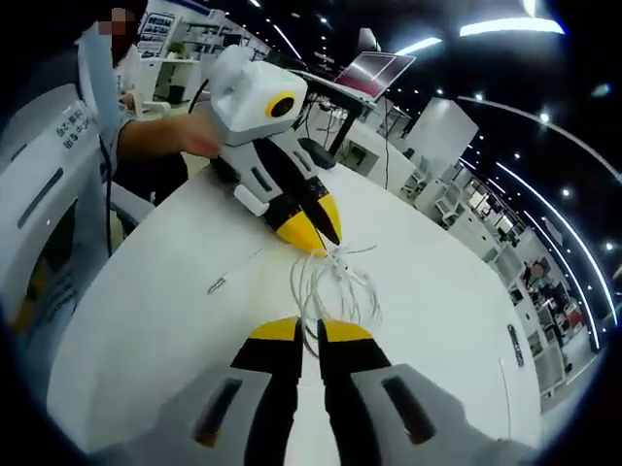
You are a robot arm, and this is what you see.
For my depth test, please say which of point (158, 144) and point (437, 143) is the farther object.
point (437, 143)
Tell which is farther away: point (438, 272) or point (231, 189).
point (438, 272)
From the camera, how far is point (303, 269)? (in cm)
18.4 cm
I want the one farther from the camera, point (251, 81) or point (248, 189).
point (248, 189)
Report the point-to-point distance between point (438, 272) and point (248, 189). (in cm)
34.7 cm
